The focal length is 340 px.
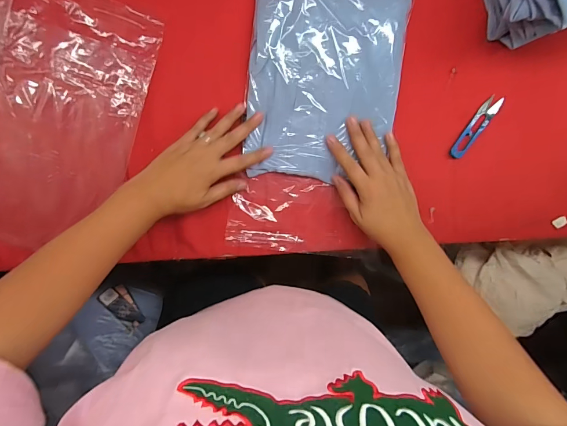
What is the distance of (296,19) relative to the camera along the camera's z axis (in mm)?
420

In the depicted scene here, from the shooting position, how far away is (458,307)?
1.310 feet

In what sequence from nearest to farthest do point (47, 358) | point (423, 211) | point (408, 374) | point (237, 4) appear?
1. point (408, 374)
2. point (237, 4)
3. point (423, 211)
4. point (47, 358)

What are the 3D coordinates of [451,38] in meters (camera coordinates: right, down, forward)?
(0.237, -0.249, 0.469)

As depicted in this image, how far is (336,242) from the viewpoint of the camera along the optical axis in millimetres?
518

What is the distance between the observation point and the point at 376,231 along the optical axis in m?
0.455

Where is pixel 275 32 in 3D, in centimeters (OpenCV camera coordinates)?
(-1.1, -23.9, 42.6)

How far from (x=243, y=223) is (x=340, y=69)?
256 mm

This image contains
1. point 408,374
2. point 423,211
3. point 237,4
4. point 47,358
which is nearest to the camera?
point 408,374

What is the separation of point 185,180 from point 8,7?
1.113 feet

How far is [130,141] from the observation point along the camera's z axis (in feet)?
1.528

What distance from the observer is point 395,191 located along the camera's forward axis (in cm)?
45.4

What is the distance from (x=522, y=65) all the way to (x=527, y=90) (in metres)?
0.037

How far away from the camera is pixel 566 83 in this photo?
0.494 metres

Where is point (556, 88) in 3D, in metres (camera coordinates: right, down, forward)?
(0.396, -0.183, 0.494)

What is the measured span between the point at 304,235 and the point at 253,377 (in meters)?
0.282

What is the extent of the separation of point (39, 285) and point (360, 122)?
1.382 ft

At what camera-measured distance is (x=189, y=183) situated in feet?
1.417

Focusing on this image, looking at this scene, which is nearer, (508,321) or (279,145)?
(279,145)

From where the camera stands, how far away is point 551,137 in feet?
1.688

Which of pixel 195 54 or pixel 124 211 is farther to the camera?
pixel 195 54

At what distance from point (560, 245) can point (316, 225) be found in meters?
0.605

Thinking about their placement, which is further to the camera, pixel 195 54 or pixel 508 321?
pixel 508 321
